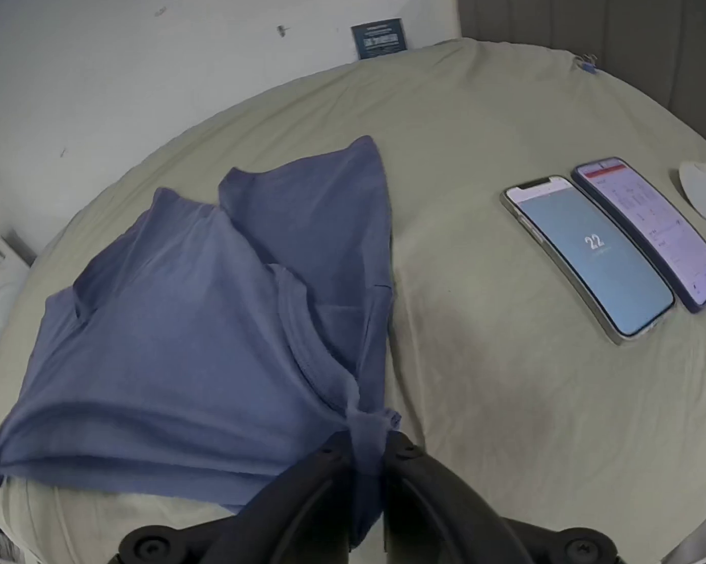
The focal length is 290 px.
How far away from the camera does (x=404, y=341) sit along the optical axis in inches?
6.02

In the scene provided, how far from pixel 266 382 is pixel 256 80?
3.495 feet

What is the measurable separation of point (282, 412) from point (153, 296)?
0.600ft

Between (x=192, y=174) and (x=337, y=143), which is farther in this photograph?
(x=192, y=174)

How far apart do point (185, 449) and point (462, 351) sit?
0.176 m

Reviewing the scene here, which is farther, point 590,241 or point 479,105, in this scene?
point 479,105

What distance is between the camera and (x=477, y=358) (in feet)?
0.448

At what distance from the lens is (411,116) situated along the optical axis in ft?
1.033

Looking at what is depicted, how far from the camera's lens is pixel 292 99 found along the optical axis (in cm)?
51.7

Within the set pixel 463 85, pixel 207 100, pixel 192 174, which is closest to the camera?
pixel 463 85

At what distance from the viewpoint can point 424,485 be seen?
0.207 feet

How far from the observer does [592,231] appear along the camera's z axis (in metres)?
0.161

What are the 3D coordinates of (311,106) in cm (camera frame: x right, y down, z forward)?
(-7.2, -30.0, 43.5)

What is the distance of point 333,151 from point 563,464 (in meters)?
0.329

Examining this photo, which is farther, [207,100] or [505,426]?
[207,100]

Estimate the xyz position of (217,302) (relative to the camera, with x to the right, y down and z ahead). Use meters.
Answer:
(-0.101, 0.013, 0.201)

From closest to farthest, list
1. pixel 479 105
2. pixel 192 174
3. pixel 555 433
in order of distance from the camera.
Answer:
pixel 555 433, pixel 479 105, pixel 192 174

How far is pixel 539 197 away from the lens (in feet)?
0.625

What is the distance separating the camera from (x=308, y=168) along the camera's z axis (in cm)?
28.0

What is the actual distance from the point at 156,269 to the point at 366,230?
0.218m

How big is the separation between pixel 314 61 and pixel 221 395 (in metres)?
1.077

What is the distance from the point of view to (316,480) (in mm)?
68

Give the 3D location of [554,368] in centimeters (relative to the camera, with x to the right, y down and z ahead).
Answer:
(10.4, 4.3, 12.0)
